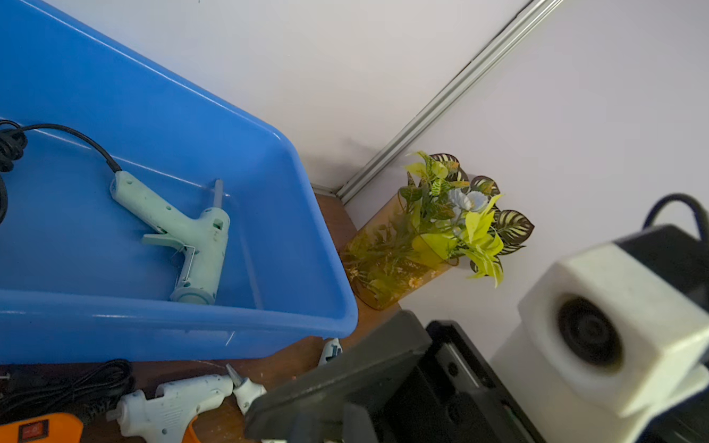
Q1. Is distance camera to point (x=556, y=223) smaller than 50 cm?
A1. no

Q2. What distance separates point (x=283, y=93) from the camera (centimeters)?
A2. 55.0 cm

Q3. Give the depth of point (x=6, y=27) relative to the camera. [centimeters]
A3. 28.4 cm

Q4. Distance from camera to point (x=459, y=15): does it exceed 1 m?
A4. no

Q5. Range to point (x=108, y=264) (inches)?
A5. 12.9 in

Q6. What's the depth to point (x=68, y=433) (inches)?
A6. 8.5 in

